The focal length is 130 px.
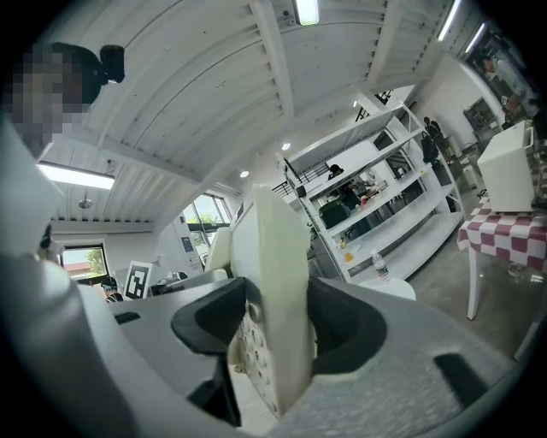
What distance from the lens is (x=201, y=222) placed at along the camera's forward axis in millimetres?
4839

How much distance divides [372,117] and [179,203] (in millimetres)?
3381

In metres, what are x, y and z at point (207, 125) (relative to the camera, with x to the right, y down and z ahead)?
(-0.903, -1.219, 1.412)

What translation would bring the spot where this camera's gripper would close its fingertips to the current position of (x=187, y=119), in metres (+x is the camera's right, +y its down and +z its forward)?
(-1.043, -1.221, 1.061)

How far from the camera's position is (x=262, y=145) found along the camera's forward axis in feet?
6.60

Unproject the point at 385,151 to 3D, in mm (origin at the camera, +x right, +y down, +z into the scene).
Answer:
(1194, -687, 1043)

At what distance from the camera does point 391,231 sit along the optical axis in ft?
3.74

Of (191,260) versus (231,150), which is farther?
(191,260)

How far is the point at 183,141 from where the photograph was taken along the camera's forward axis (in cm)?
141.5

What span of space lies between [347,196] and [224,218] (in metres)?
6.20

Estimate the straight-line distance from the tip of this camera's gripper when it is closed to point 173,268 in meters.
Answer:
3.79

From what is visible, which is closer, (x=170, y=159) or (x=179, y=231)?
(x=170, y=159)

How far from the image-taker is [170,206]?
232.6cm

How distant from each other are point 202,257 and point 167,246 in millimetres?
1205

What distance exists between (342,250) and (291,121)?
6.635 ft

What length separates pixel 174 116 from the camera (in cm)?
103.7

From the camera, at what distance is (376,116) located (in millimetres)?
1072

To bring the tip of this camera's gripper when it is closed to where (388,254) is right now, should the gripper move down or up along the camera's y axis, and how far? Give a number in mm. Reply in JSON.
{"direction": "down", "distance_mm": 502}

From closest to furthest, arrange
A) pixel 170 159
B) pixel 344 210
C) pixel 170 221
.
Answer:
pixel 344 210 → pixel 170 159 → pixel 170 221

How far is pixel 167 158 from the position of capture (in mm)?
1470

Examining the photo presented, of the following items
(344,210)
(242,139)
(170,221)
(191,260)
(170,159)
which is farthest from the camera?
(191,260)

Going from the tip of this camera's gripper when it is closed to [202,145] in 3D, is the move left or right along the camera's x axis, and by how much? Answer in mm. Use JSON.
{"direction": "left", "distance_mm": 1089}

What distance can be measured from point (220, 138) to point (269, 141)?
78.8 centimetres

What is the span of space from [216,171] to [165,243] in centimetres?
247.8

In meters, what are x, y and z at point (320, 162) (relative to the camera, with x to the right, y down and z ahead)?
(0.675, -0.796, 1.770)

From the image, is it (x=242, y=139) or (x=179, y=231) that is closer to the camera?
(x=242, y=139)

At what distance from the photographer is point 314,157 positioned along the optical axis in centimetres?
151.5
